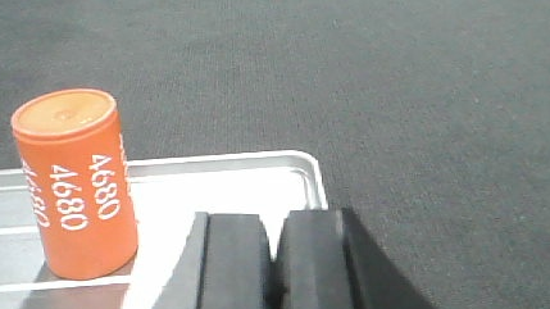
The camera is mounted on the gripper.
In the real world, how long is the orange capacitor?
Around 9.1 cm

What's the grasp width for the orange capacitor?
Around 4.2 cm

Depth-wise, which is further back, the silver tray or the orange capacitor?
The silver tray

